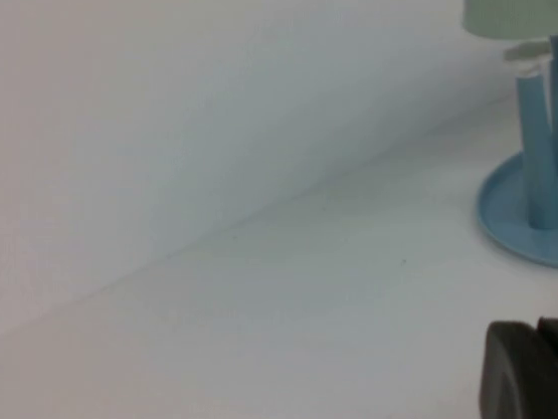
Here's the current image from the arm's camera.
camera to pixel 263,87 distance pls Looks like 0.526 m.
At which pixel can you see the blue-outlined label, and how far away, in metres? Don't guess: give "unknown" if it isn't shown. unknown
Any cup in view? Return a boolean. True
